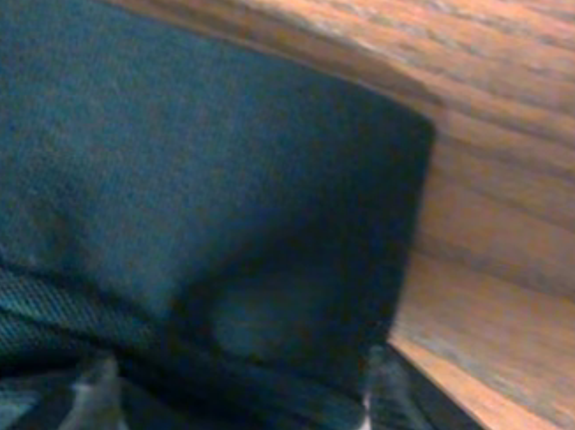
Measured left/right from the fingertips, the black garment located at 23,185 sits 4 cm left.
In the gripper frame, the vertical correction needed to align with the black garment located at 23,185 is 2 cm up.
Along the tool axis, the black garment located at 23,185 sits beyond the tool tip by 3 cm.
